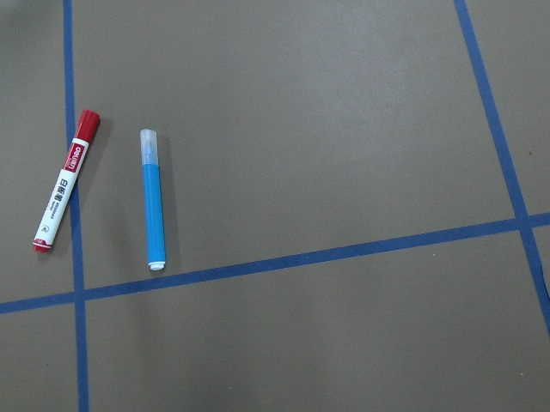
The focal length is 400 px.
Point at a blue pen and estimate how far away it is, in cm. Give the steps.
Pixel: (149, 154)
Edge pixels: (148, 129), (157, 270)
Size in pixels = √((157 − 148)² + (270 − 129)²) = 141 px
Actual size ≈ 13.4 cm
Distance from the camera = focal length × actual size ÷ size in pixels = 400 × 13.4 ÷ 141 = 38.0 cm
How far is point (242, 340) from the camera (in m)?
0.339
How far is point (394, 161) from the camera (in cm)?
35.2
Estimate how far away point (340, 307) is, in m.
0.333
